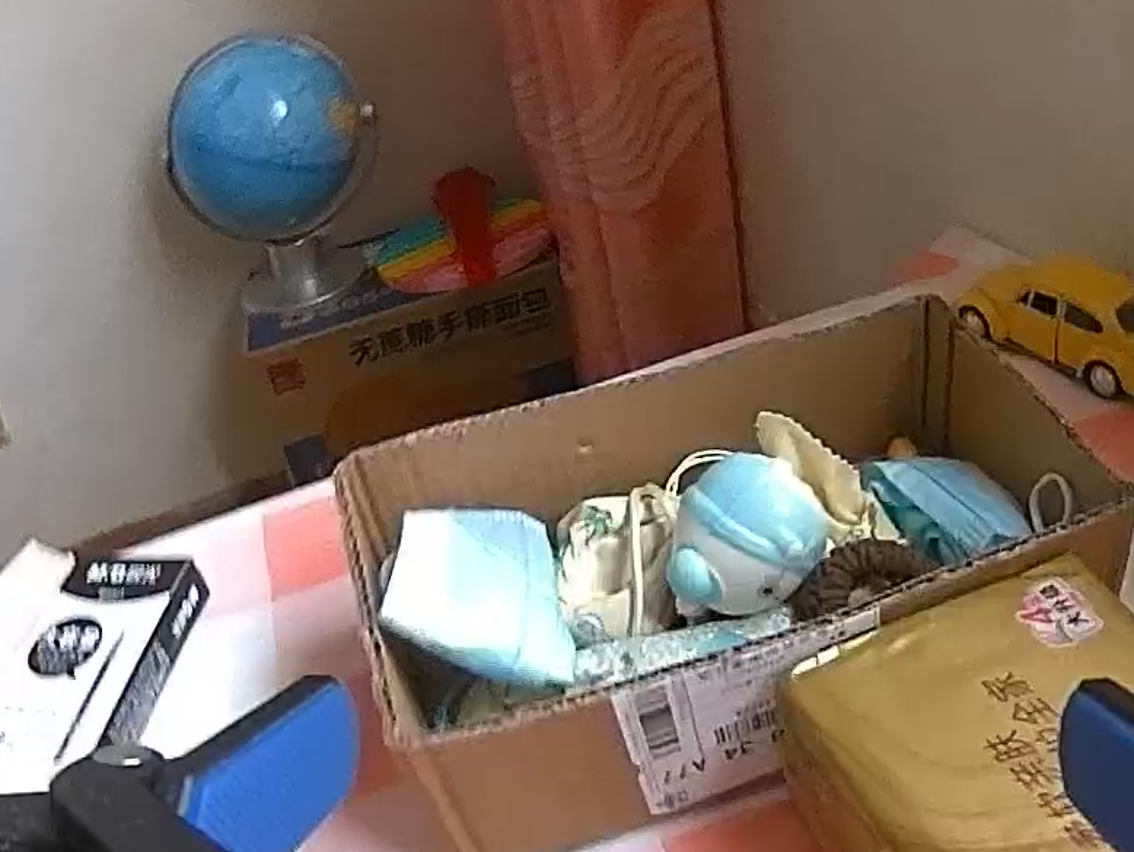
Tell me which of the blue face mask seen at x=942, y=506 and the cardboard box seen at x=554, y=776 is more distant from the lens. blue face mask
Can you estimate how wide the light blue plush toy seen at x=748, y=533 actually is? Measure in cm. 5.2
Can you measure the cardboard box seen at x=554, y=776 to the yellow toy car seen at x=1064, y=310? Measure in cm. 30.8
